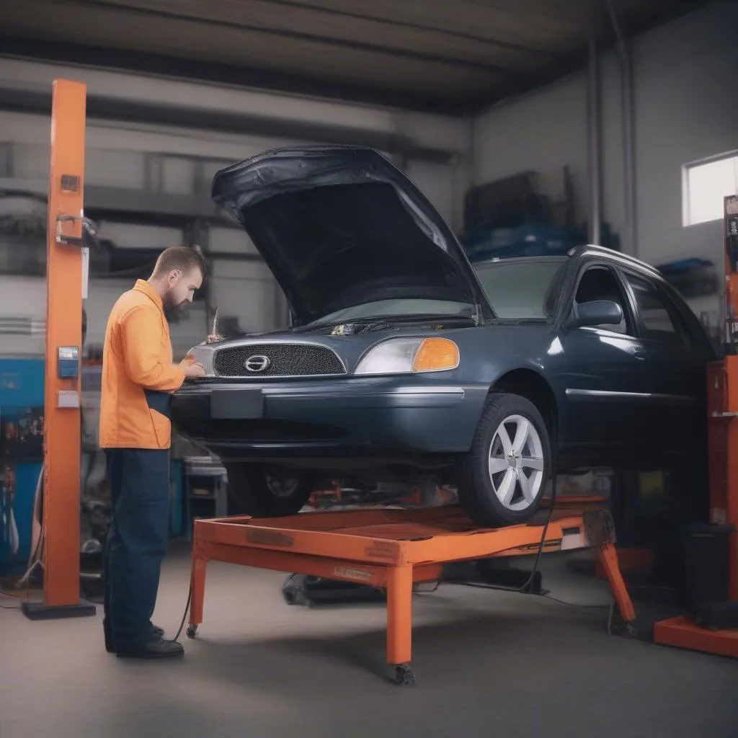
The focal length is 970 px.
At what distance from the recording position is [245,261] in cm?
910

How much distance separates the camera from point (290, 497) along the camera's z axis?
4562 millimetres

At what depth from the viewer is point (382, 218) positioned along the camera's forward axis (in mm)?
3955

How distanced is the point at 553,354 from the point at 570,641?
1.24 metres

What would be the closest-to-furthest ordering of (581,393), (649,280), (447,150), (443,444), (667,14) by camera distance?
(443,444), (581,393), (649,280), (667,14), (447,150)

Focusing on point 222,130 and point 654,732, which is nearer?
point 654,732

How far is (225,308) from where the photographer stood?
8.95m

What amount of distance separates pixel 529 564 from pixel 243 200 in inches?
137

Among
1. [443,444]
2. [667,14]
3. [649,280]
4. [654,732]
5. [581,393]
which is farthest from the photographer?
[667,14]

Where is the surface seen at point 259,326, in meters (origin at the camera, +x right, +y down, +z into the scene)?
(-1.02, -0.40, 9.12)

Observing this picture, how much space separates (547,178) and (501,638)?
5675 mm

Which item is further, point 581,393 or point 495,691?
point 581,393

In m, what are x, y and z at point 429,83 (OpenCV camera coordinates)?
(0.59, -2.78, 9.49)

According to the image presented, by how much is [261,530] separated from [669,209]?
5.22 metres

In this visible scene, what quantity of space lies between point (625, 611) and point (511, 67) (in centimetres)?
617

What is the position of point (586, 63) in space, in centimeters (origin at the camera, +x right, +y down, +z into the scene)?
(193, -271, 863)

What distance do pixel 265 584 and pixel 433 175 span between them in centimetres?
541

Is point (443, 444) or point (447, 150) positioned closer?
point (443, 444)

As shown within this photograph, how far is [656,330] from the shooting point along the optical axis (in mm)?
5035

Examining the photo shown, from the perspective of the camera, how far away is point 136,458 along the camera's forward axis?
12.0 ft

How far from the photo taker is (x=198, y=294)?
884cm

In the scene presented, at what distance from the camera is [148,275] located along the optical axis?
8.50 meters

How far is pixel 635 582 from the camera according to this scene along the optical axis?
5.56 meters
